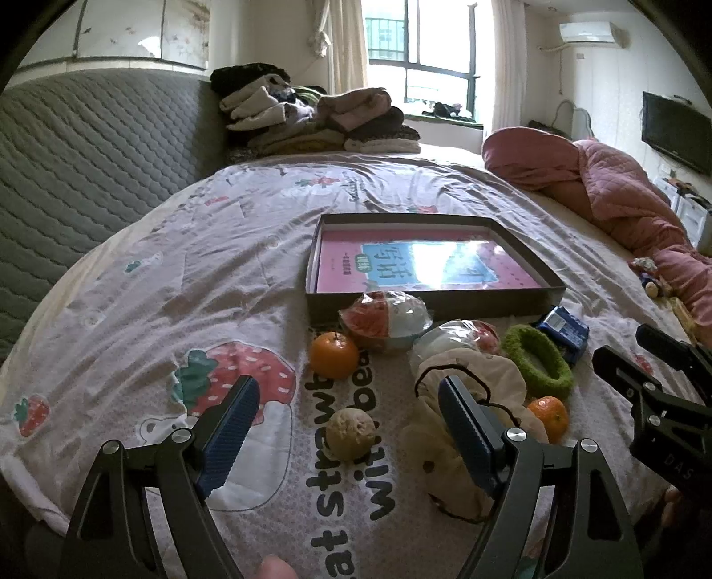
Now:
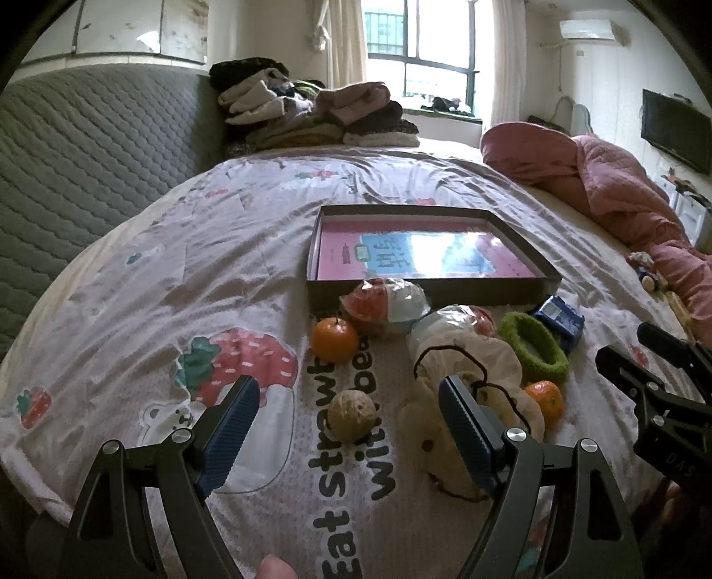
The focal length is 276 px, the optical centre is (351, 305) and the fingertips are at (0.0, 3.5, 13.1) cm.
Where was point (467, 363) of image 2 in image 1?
[470, 382]
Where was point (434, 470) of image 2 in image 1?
[435, 492]
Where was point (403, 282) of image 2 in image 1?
[404, 295]
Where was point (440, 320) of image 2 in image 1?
[443, 335]
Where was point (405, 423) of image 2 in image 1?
[406, 442]
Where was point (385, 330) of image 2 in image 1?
[386, 346]
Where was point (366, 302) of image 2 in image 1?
[366, 317]
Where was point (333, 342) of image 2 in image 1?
[332, 357]
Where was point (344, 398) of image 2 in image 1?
[343, 417]
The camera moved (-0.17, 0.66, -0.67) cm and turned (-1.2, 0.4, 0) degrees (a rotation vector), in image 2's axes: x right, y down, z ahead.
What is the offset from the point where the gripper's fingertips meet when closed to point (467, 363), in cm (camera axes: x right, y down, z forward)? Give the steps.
In image 1: (470, 382)
Lens distortion: too large to triangulate
Estimated depth ≈ 15.1 cm
Right of the camera ≈ 6.9 cm
Down from the camera ≈ 3.4 cm
From the fingertips = (right, down, depth) - fingertips = (6.9, 3.4, 15.1) - (0.0, 3.5, 13.1) = (6.9, -0.1, 2.0) cm
Is that point where the fingertips would close? no
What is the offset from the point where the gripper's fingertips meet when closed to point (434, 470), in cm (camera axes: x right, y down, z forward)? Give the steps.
In image 1: (435, 492)
Lens distortion: too large to triangulate
Estimated depth ≈ 13.7 cm
Right of the camera ≈ 4.9 cm
Down from the camera ≈ 9.8 cm
From the fingertips = (right, down, depth) - fingertips = (4.9, 9.8, 13.7) - (0.0, 3.5, 13.1) = (4.9, 6.3, 0.6) cm
Is that point where the fingertips would close? no
